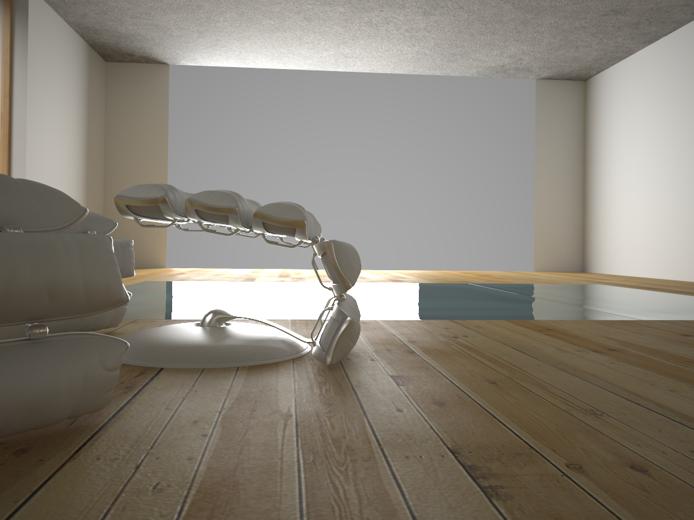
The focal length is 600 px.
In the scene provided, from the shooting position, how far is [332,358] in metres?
1.37

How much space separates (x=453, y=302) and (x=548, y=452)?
7.63 ft

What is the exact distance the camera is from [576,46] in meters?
6.39

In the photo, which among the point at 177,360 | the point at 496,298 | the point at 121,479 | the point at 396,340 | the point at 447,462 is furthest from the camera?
the point at 496,298

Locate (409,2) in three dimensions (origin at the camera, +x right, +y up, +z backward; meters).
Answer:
(0.55, 2.11, -5.30)

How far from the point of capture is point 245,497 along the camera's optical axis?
2.22ft

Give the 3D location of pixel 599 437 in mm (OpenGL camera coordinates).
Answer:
(383, -297, -912)

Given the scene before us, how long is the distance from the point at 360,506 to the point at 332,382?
1.98 feet

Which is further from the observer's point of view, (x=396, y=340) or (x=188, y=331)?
(x=396, y=340)

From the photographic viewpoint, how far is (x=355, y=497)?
68 cm

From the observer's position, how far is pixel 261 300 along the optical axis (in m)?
3.09

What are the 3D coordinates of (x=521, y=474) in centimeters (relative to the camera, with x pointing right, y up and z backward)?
(22, -29, -76)

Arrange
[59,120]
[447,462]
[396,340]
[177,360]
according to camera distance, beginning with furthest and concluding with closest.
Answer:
[59,120] → [396,340] → [177,360] → [447,462]

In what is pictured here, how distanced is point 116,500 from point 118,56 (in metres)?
7.14

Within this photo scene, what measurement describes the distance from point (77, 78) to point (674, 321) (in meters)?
5.95

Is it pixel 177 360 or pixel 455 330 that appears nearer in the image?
pixel 177 360

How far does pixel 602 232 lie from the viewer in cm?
723

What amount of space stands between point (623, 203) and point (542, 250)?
3.94 feet

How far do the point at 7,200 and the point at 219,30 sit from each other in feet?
18.4

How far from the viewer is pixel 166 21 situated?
5822 millimetres

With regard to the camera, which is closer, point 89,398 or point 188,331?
point 89,398

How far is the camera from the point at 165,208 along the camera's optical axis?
1.40 metres

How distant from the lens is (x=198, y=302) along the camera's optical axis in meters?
2.97
